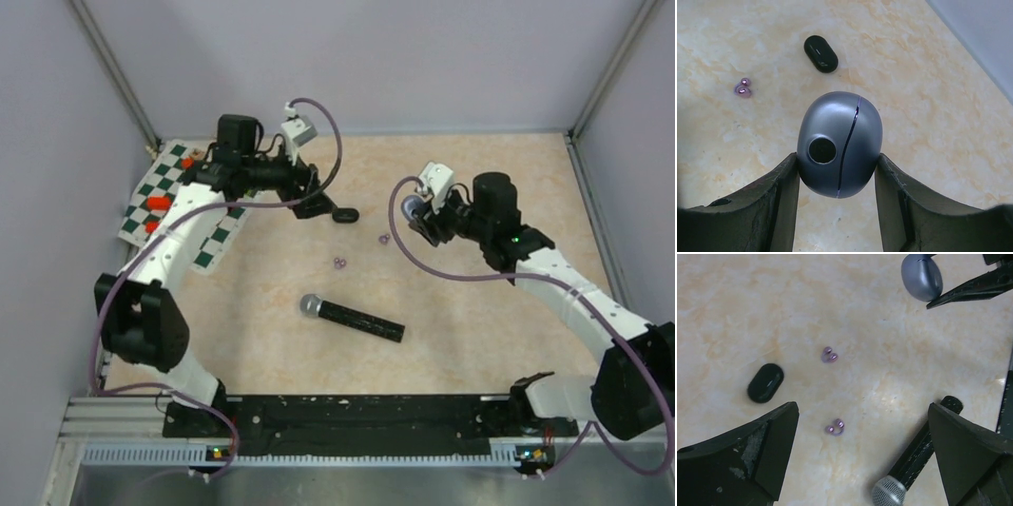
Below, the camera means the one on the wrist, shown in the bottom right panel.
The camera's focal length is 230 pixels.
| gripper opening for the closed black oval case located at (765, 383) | 3.8 cm |
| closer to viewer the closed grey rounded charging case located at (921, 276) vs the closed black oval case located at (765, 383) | the closed grey rounded charging case |
